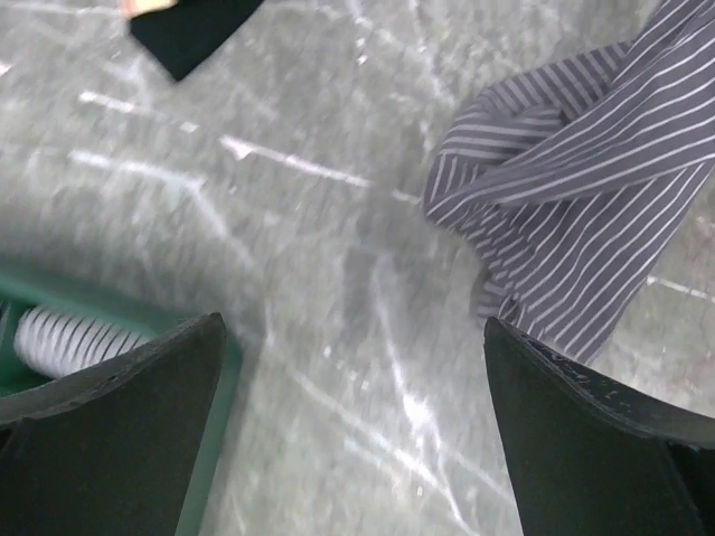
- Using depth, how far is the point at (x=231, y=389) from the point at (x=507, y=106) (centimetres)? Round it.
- Close to 23 cm.
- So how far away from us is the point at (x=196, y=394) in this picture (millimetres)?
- I'd estimate 128 mm.
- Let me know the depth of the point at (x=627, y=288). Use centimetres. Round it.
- The camera is 22 cm from the point at (x=627, y=288).
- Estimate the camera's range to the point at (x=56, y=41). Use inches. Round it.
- Estimated at 13 in.
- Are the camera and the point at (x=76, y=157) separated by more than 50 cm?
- No.
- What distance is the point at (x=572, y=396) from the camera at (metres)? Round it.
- Somewhere near 0.08 m.
